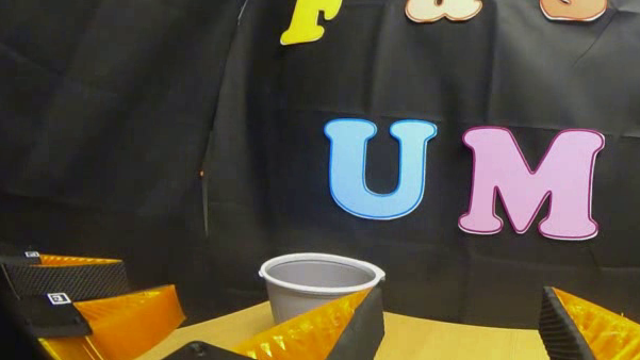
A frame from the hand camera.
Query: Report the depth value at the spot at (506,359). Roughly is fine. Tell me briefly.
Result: The scene depth at the spot at (506,359) is 570 mm.
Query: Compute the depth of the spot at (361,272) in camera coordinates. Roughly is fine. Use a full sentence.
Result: The distance between the lens and the spot at (361,272) is 656 mm.
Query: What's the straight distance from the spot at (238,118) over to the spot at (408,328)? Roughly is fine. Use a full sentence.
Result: The segment joining the spot at (238,118) and the spot at (408,328) has a length of 883 mm.
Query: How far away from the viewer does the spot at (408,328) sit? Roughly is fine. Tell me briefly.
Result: The depth of the spot at (408,328) is 778 mm.
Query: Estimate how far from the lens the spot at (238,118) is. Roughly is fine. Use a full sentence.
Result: By my estimate, the spot at (238,118) is 1132 mm from the camera.
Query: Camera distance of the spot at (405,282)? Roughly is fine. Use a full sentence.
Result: The distance between the camera and the spot at (405,282) comes out to 869 mm.
